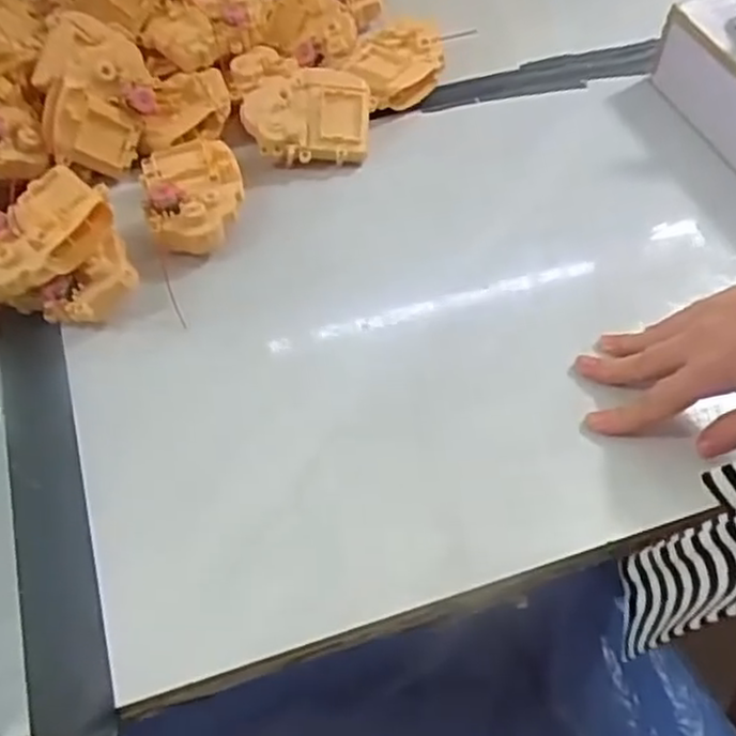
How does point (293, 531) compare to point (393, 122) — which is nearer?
point (293, 531)

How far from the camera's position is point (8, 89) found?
1.828 feet

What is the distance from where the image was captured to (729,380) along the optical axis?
0.43m

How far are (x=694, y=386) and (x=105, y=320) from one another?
36.7 centimetres

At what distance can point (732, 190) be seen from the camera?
0.59 meters

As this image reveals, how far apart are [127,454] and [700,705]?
360 millimetres

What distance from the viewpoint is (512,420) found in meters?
0.48

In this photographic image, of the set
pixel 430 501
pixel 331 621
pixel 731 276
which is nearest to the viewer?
pixel 331 621

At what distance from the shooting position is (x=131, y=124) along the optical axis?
0.58m

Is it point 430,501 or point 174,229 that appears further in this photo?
point 174,229

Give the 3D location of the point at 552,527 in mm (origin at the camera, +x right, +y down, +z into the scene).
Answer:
(104, 90, 439)

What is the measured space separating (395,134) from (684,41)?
0.815 ft

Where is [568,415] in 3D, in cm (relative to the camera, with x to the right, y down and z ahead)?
(12.4, 3.0, 48.2)

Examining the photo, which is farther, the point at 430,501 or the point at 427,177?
the point at 427,177

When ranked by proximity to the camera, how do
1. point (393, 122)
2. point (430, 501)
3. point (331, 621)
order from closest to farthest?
1. point (331, 621)
2. point (430, 501)
3. point (393, 122)

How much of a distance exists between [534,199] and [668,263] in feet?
0.37

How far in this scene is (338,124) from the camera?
1.942 ft

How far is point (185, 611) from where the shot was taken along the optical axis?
403 mm

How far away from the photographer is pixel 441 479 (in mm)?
453

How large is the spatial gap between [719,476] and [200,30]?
20.40 inches

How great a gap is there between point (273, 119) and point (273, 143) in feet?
0.06

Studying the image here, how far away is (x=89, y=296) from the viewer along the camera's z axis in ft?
1.59

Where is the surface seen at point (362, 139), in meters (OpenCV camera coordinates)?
(-0.005, -0.177, 0.596)
